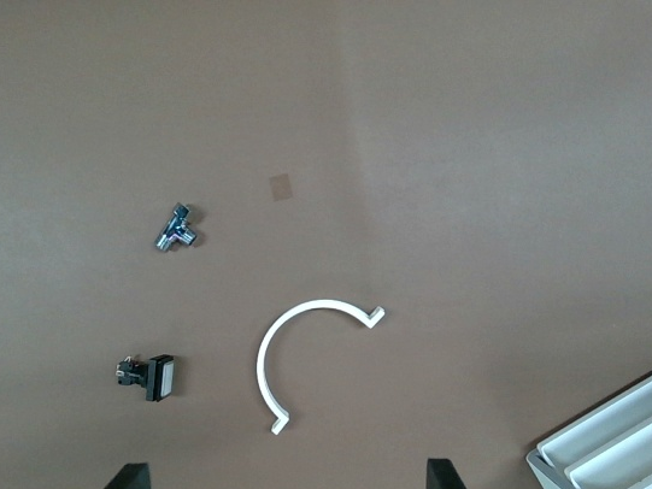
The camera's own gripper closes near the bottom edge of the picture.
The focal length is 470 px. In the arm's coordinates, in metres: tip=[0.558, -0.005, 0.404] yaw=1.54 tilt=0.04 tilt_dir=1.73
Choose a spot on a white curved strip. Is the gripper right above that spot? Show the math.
White curved strip: pixel (321, 304)
Going straight down, the gripper lands at: (298, 318)
Gap right in the picture ≈ 0.027 m
Gap up in the picture ≈ 0.018 m
Picture right, in the arm's axes = (cos(yaw), sin(yaw)) = (cos(1.54), sin(1.54)) = (0.031, 1.000)
Picture up, in the arm's axes = (-sin(yaw), cos(yaw)) = (-1.000, 0.031)
Move = gap right × picture right + gap up × picture up = 0.027 × (0.031, 1.000) + 0.018 × (-1.000, 0.031) = (-0.017, 0.028) m
Goal = tip + move = (0.558, -0.005) + (-0.017, 0.028) = (0.541, 0.023) m
Distance to move = √((-0.017)² + 0.028²) = 0.033 m
Lined up (within 0.02 m)? 0.033 ≥ 0.02, so no
